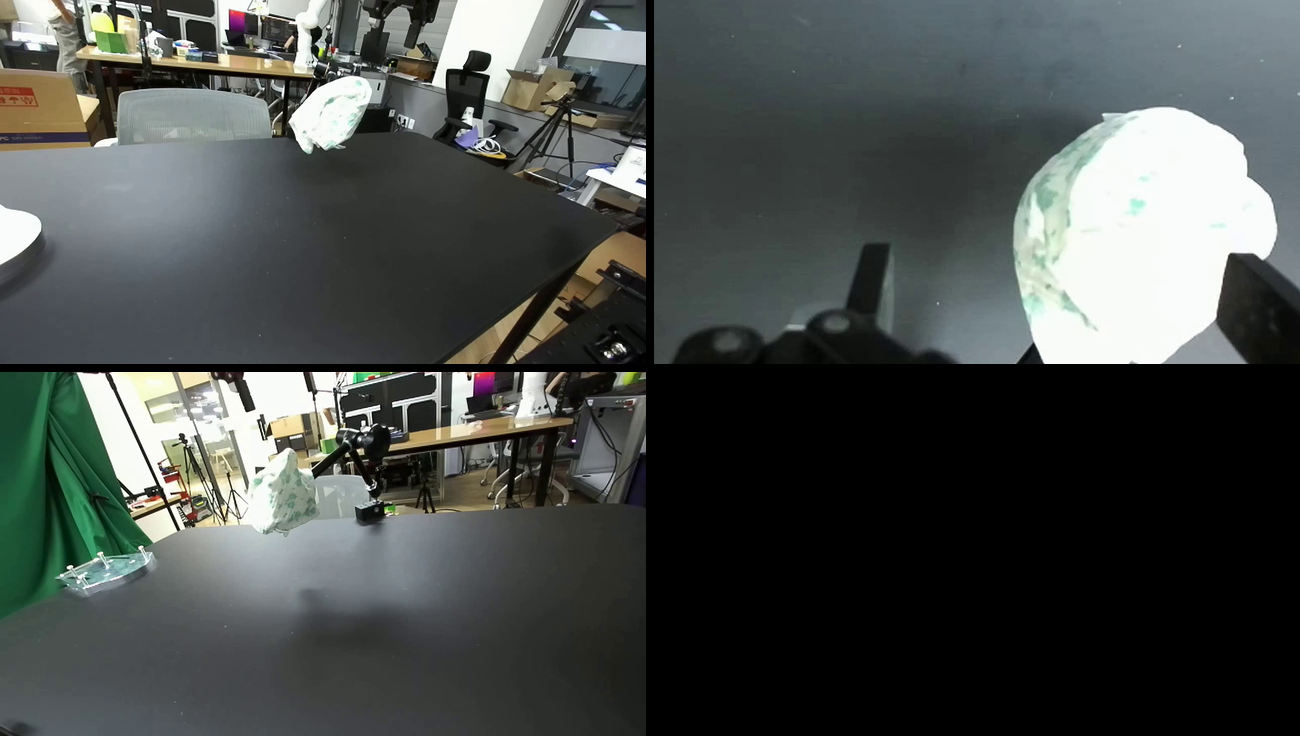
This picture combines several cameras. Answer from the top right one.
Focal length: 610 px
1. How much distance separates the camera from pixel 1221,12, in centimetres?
Roughly 42.1 cm.
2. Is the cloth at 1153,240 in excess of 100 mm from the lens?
yes
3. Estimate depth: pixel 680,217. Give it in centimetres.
I'd say 48.9 cm.
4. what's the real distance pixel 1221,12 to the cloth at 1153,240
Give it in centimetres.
Straight line: 23.3 cm.
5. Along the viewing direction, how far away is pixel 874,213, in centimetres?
About 48.6 cm from the camera.
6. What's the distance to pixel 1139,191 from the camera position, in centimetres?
25.9 cm, roughly.
